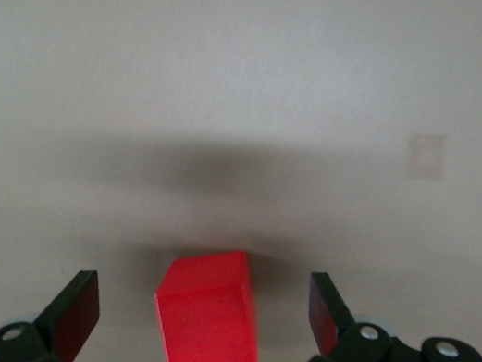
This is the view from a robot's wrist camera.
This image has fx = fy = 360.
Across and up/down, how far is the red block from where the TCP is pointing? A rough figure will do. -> 0 centimetres left, 2 centimetres down
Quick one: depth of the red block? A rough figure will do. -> Roughly 19 centimetres
